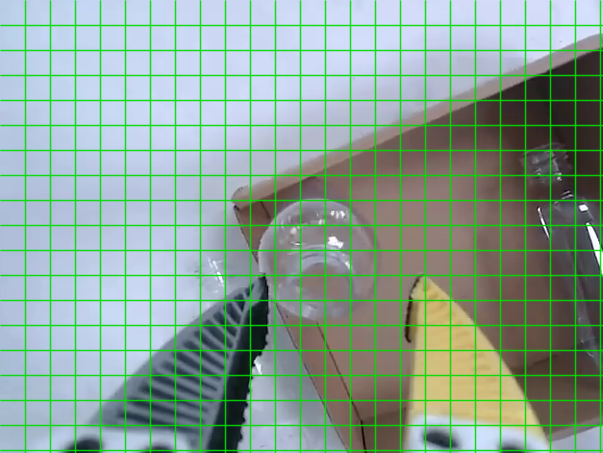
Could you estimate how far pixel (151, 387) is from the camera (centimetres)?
8.7cm
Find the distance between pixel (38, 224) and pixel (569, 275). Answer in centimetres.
27.0cm
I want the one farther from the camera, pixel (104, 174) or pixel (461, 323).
Pixel (104, 174)
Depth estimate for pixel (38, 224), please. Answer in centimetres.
22.4cm
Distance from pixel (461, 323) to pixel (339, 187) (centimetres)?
11.8cm
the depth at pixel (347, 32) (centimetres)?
20.5cm
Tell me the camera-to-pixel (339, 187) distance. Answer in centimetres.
21.6cm
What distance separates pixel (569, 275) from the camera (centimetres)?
21.5cm
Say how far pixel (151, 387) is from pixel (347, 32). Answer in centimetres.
17.8cm
